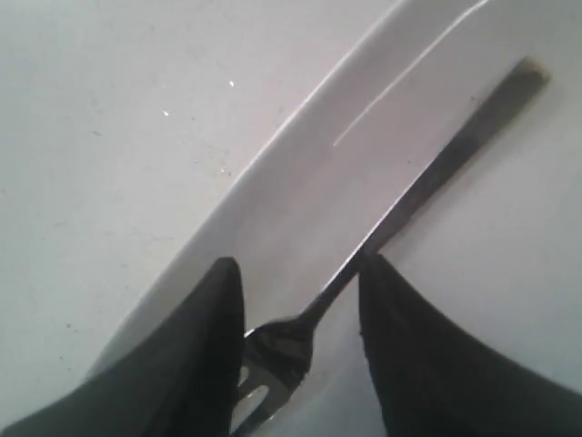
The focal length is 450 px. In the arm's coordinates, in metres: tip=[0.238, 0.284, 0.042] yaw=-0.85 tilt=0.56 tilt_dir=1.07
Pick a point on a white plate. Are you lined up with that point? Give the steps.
White plate: at (509, 291)
Spot straight below the gripper: (308, 307)
Offset right in the image ≈ 0.065 m
Offset up in the image ≈ 0.007 m
Image right, in the arm's axes = (cos(yaw), sin(yaw)) = (cos(-0.85), sin(-0.85)) = (0.660, -0.751)
Image up, in the arm's axes = (-sin(yaw), cos(yaw)) = (0.751, 0.660)
Move = offset right * image right + offset up * image up = 0.065 * (0.660, -0.751) + 0.007 * (0.751, 0.660) = (0.048, -0.044) m
New position = tip + move = (0.238, 0.284) + (0.048, -0.044) = (0.286, 0.240) m
Length of the move = sqrt(0.048^2 + (-0.044)^2) = 0.065 m
Lined up (within 0.02 m)? 0.065 >= 0.02, so no
